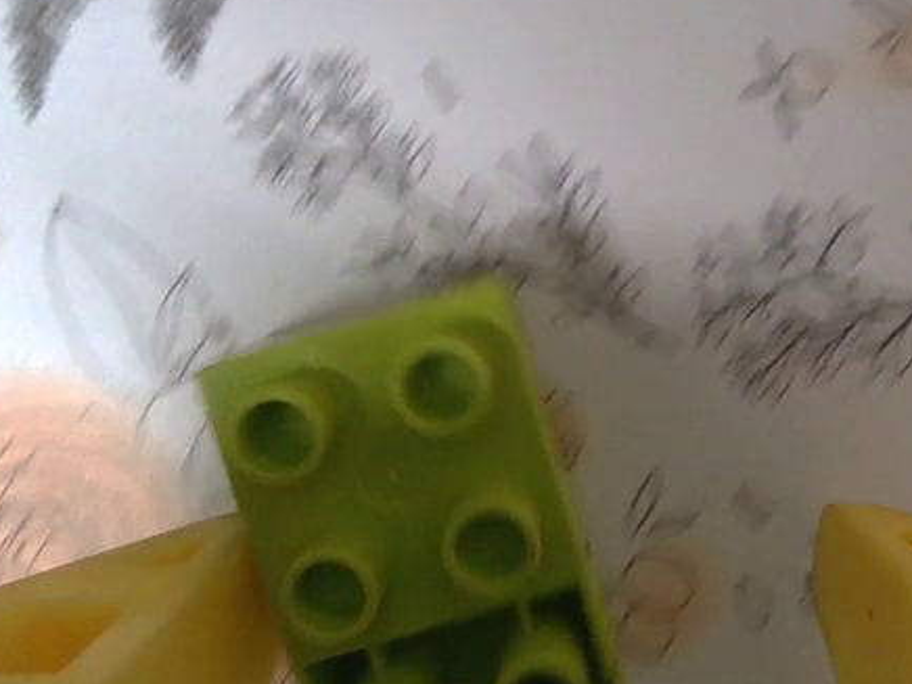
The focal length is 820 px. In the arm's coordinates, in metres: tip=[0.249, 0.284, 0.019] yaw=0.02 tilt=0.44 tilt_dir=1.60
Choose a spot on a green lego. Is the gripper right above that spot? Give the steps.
Green lego: at (404, 498)
Where the gripper would land: (554, 546)
Offset right in the image ≈ -0.015 m
Offset up in the image ≈ 0.010 m
Image right, in the arm's axes = (cos(yaw), sin(yaw)) = (cos(0.02), sin(0.02)) = (1.000, 0.020)
Image up, in the arm's axes = (-sin(yaw), cos(yaw)) = (-0.020, 1.000)
Move = offset right × image right + offset up × image up = -0.015 × (1.000, 0.020) + 0.010 × (-0.020, 1.000) = (-0.015, 0.010) m
Goal = tip + move = (0.249, 0.284) + (-0.015, 0.010) = (0.234, 0.294) m
Distance to move = √((-0.015)² + 0.010²) = 0.018 m
Lined up (within 0.02 m)? 0.018 < 0.02, so yes
